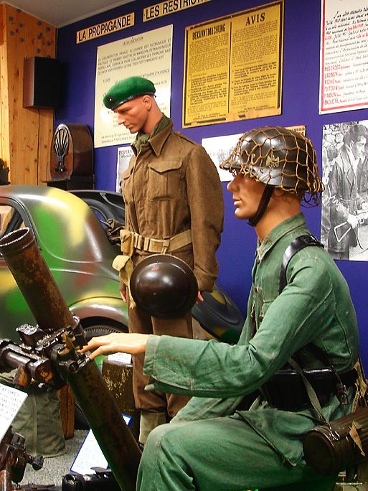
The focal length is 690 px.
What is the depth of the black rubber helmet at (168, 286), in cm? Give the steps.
Opposite edges: (129, 286), (197, 286)
True span ≈ 28.3 cm
Apparent span = 197 − 129 = 68 px
Depth = focal length × true span / apparent span = 690 × 28.3 / 68 = 287.2 cm
